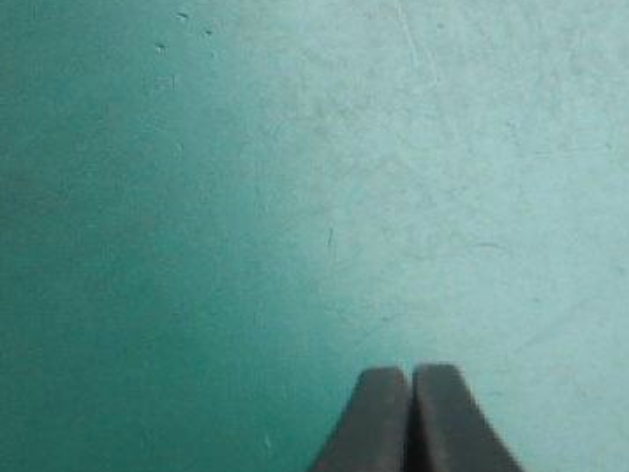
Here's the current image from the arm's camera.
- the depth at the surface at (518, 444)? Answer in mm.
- 270 mm
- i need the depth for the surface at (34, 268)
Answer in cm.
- 29.2 cm
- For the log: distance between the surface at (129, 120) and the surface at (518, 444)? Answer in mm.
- 165 mm
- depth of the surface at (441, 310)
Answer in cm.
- 27.8 cm
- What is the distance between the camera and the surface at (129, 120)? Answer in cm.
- 29.7 cm
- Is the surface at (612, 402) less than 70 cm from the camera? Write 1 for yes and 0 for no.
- 1
